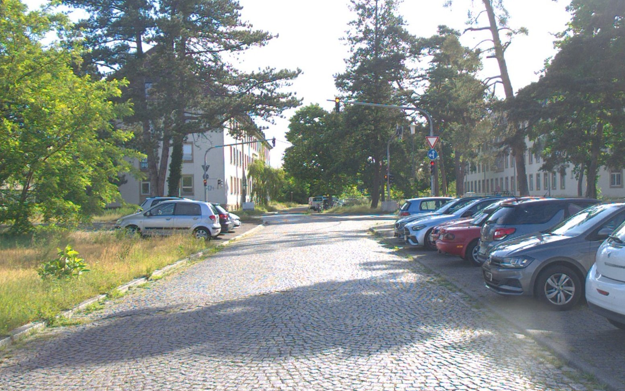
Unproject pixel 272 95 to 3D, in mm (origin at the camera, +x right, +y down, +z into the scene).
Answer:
(-2662, -6334, 43525)

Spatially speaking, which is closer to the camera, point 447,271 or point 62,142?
point 447,271

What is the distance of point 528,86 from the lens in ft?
83.5

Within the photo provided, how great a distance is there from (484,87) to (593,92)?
1976 centimetres

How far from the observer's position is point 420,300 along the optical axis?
9.53 meters

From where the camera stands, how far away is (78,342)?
24.2 feet

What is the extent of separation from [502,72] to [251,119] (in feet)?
57.3

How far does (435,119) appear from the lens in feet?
189

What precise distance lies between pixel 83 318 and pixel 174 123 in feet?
106

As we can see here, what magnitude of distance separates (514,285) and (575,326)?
1315 millimetres

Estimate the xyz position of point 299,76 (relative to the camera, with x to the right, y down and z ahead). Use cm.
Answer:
(-93, -796, 4563)

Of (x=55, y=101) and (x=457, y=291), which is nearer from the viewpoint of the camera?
(x=457, y=291)

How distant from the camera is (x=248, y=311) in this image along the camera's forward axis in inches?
347

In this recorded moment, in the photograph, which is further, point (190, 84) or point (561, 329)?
point (190, 84)

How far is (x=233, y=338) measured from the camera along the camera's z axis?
7.15 meters

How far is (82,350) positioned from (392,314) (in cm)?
380

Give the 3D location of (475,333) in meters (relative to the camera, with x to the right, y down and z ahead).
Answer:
(1.88, 1.51, 7.38)

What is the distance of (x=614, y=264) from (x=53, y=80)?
64.1ft

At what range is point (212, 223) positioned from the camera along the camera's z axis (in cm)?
2363

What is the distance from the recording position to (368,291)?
10684 mm

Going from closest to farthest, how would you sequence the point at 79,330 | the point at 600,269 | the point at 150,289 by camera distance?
the point at 600,269 → the point at 79,330 → the point at 150,289

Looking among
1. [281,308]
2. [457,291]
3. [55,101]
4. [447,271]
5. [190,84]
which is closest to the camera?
[281,308]

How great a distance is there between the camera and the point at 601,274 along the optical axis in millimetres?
7087
